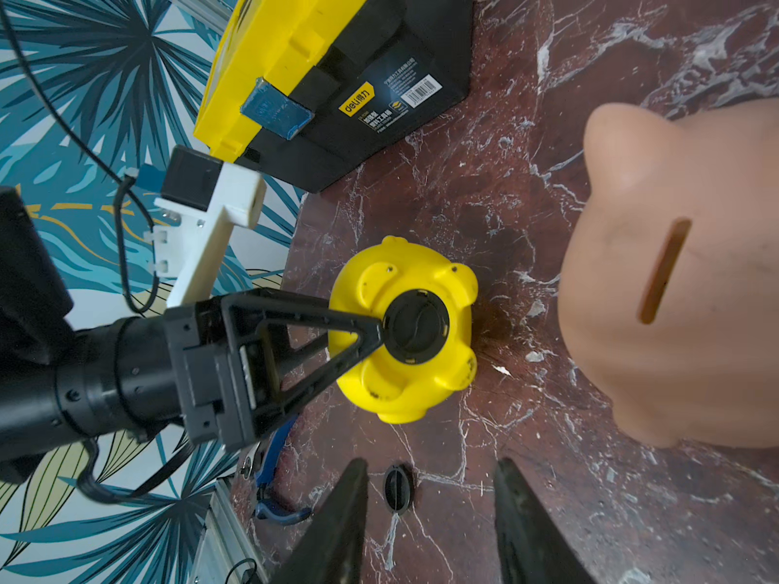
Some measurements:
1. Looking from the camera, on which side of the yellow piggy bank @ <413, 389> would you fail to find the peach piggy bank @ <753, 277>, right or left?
left
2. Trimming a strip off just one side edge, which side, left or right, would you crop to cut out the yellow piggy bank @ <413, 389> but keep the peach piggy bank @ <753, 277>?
left
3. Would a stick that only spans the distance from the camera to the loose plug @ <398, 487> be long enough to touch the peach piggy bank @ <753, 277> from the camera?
yes
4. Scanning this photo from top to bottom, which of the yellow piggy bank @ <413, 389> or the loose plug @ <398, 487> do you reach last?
the loose plug
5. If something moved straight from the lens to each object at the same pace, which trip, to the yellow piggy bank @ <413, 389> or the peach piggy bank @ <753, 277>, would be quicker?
the peach piggy bank
